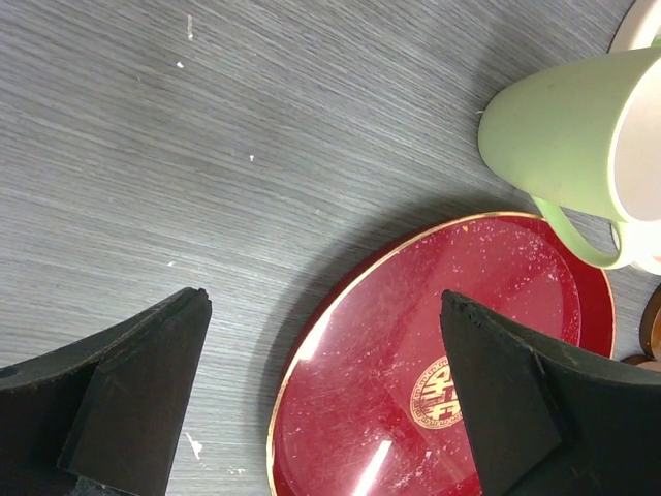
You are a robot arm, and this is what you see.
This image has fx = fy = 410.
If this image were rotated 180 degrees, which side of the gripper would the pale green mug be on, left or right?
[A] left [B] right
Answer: A
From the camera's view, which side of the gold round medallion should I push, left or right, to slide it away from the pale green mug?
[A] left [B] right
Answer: B
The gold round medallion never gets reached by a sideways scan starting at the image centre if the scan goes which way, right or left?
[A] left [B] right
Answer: A
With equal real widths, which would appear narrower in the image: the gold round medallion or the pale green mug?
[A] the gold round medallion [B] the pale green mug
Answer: A
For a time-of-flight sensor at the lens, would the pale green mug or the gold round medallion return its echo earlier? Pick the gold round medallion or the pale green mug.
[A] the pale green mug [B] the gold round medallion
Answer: A
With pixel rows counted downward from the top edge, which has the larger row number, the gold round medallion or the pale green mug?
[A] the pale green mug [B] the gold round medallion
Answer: B
